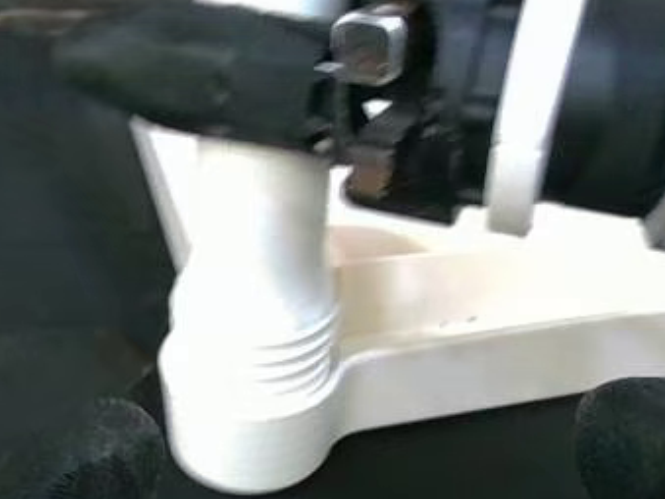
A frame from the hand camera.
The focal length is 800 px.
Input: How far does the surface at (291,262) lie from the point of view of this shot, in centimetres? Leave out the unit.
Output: 22.4
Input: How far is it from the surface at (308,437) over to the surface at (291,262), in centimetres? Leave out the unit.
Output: 6.0
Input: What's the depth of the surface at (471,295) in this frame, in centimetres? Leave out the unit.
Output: 32.2
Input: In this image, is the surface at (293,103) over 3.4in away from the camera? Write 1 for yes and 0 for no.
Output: 1
